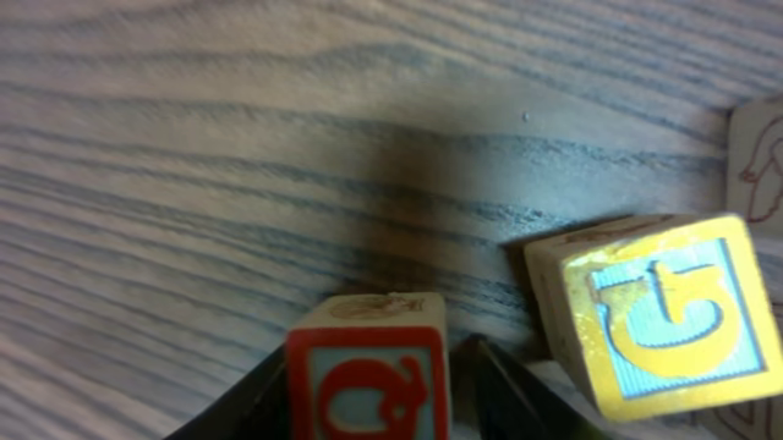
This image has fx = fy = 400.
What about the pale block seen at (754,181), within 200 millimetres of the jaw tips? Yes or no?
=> yes
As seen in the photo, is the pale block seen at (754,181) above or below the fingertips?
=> above
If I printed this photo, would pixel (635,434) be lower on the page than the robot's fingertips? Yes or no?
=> yes
